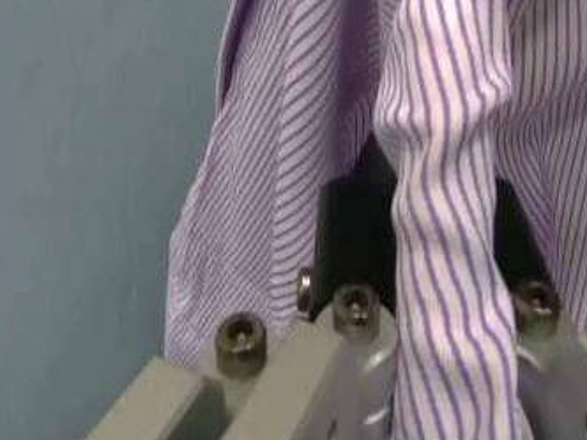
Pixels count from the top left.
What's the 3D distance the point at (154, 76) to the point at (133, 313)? ~0.190 m
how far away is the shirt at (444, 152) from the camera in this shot ~0.094 m
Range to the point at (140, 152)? ~0.614 m
